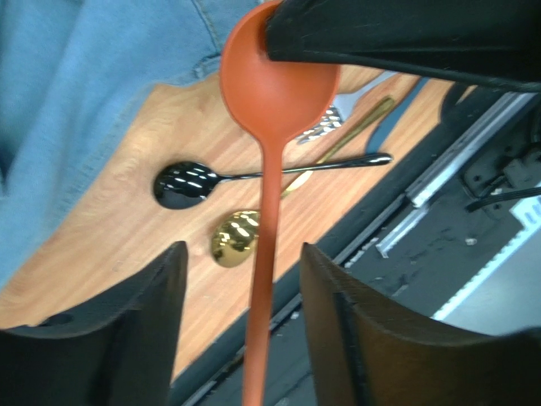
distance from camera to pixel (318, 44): 11cm
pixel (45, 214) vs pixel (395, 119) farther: Pixel (395, 119)
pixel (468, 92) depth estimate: 35cm
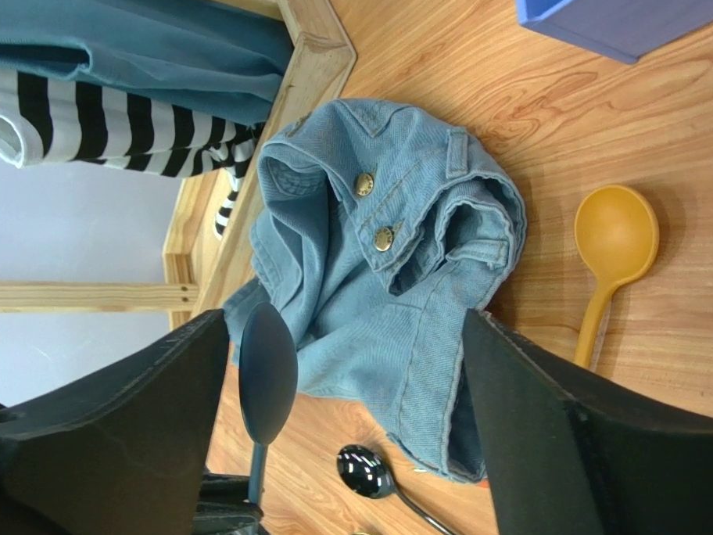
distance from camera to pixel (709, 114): 21cm
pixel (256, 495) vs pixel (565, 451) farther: Pixel (256, 495)
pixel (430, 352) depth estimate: 27cm
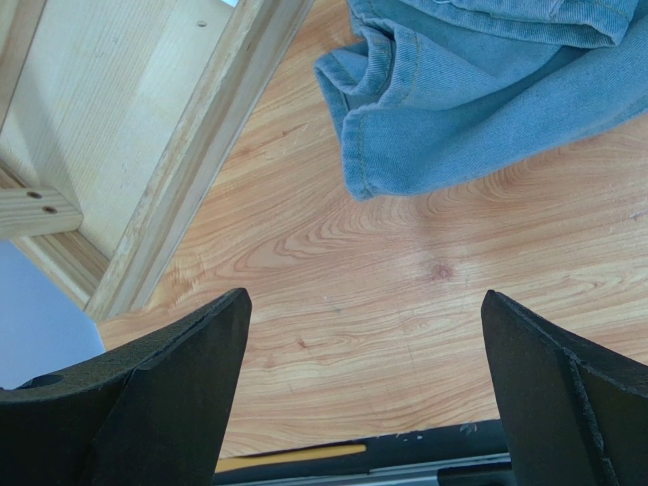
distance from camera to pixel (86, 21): 40cm
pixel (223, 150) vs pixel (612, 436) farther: Pixel (223, 150)
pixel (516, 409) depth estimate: 11cm
